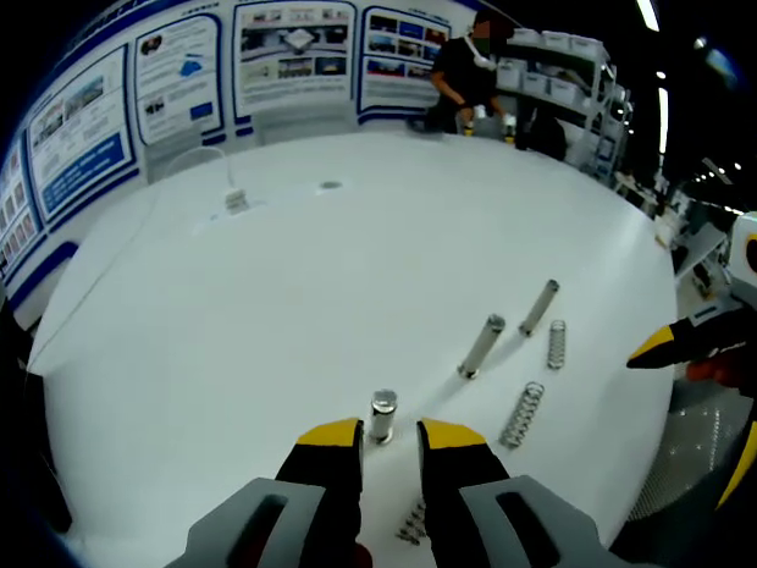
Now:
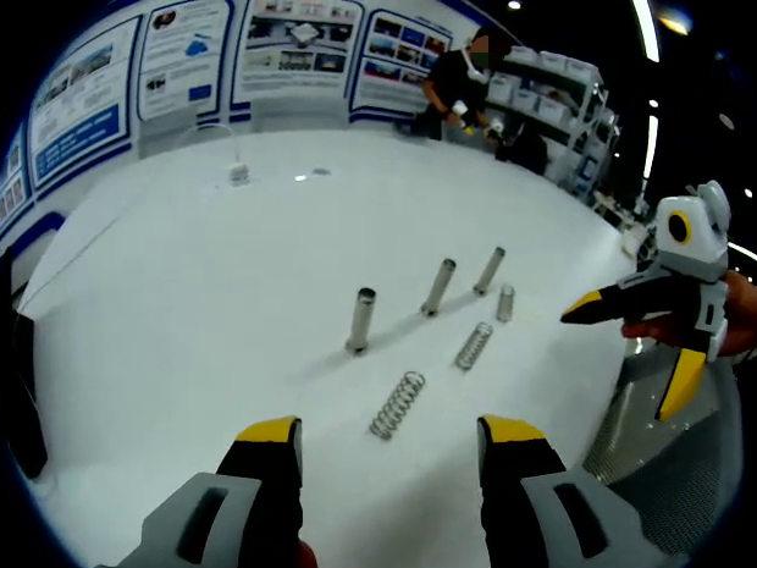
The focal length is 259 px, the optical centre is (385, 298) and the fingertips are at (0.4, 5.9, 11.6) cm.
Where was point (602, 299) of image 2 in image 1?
[674, 340]
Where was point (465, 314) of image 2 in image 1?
[511, 366]
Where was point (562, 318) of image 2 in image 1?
[628, 363]
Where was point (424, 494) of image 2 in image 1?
out of view
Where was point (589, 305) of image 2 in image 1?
[658, 348]
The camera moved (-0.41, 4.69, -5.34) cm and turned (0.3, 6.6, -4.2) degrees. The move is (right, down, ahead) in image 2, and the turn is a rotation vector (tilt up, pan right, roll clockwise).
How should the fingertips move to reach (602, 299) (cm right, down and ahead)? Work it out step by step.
Same point in image 1: (674, 340)
Lens distortion: too large to triangulate
Depth by eye ≈ 17.7 cm
Right of the camera ≈ 20.1 cm
Down from the camera ≈ 0.1 cm
Offset = (right, down, depth) - fingertips = (20.1, 0.1, 17.7) - (0.4, 5.9, 11.6) = (19.7, -5.8, 6.1) cm
Between the fingers? no
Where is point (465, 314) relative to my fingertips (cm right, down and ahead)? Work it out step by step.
Same point in image 1: (511, 366)
Lens distortion: too large to triangulate
Depth by eye ≈ 25.0 cm
Right of the camera ≈ 8.0 cm
Down from the camera ≈ 1.6 cm
Offset = (right, down, depth) - fingertips = (8.0, 1.6, 25.0) - (0.4, 5.9, 11.6) = (7.6, -4.3, 13.4) cm
Between the fingers? no
